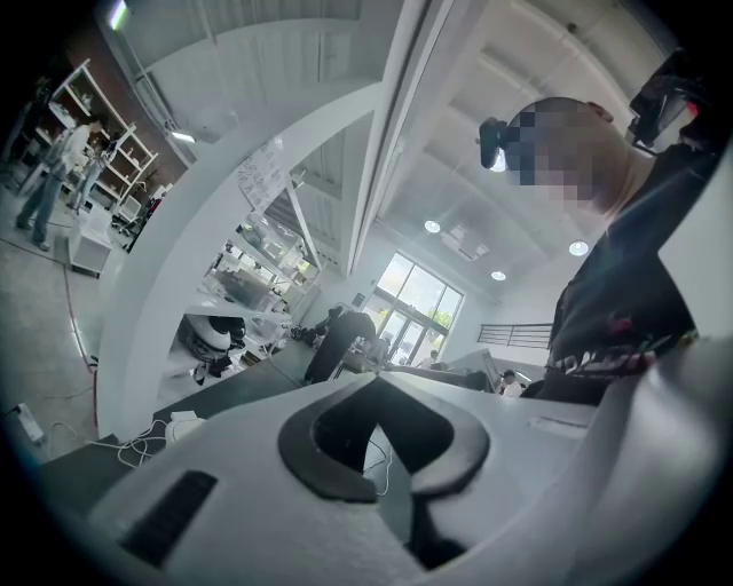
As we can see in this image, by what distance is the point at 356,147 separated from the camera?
132.4 cm

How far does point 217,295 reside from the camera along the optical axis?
37.07 inches

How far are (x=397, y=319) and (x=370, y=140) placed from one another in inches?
176.43

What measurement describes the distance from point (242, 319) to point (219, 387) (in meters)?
0.622

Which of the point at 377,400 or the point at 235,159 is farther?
the point at 235,159

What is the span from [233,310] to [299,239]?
70.8 centimetres

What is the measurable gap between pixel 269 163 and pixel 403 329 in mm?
5004

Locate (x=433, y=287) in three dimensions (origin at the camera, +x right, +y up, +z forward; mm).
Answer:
(1981, 81, 5251)

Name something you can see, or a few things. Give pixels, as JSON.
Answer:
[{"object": "trash bin", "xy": [184, 428]}]

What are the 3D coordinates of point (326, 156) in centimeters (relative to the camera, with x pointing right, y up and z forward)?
(-59.0, 183.5, 198.2)

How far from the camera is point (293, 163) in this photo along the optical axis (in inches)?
25.58

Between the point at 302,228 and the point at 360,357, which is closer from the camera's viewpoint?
the point at 302,228

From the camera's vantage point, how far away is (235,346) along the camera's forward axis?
3.971 feet

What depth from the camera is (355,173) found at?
1.657m

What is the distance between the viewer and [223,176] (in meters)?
0.401

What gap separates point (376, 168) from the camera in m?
1.814

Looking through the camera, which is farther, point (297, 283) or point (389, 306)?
point (389, 306)

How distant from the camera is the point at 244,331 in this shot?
133.8cm
